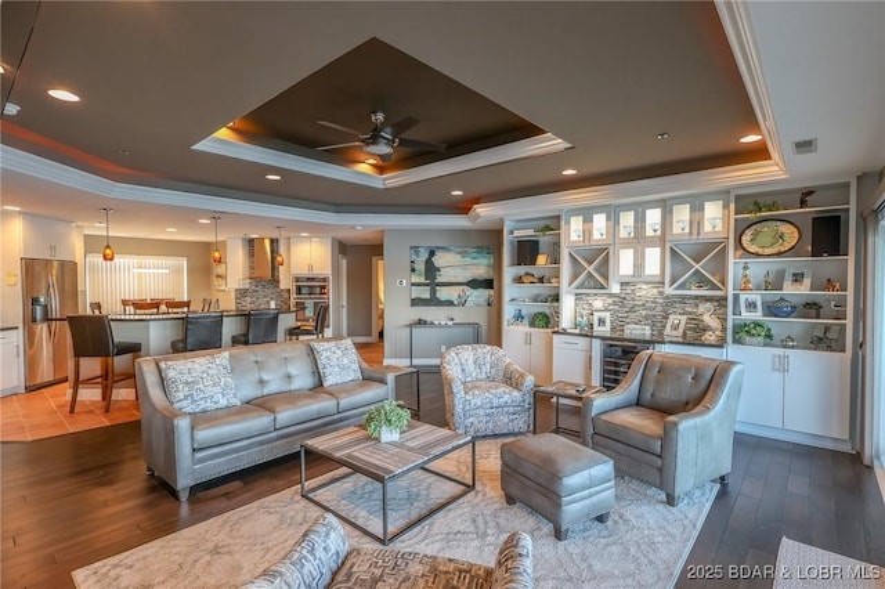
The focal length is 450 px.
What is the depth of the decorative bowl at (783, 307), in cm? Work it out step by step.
Opposite edges: (766, 307), (797, 307)
Real size ≈ 30.2 cm
Size in the image = 797 - 766 = 31 px
Distance = focal length * real size / size in the image = 450 * 30.2 / 31 = 438.4 cm
